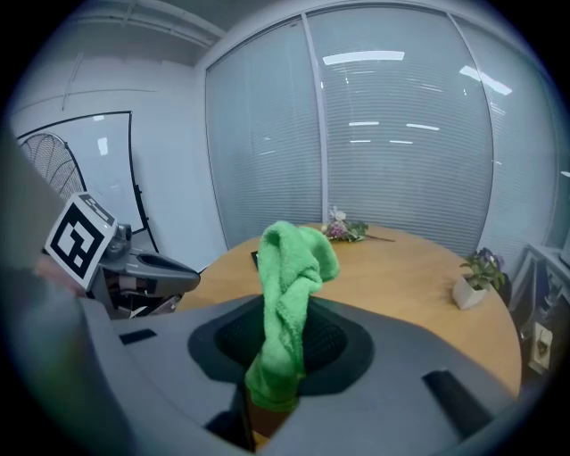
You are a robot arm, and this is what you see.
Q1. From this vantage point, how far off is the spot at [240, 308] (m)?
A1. I'd say 0.078 m.

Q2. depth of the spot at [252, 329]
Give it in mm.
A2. I'd estimate 76 mm.

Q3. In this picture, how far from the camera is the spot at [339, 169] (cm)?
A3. Depth: 70.7 cm.

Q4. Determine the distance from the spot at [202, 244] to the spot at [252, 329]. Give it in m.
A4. My estimate is 1.693 m.

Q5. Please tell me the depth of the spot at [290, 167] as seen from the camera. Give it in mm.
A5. Its depth is about 833 mm.

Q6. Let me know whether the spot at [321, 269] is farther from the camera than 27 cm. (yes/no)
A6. No.

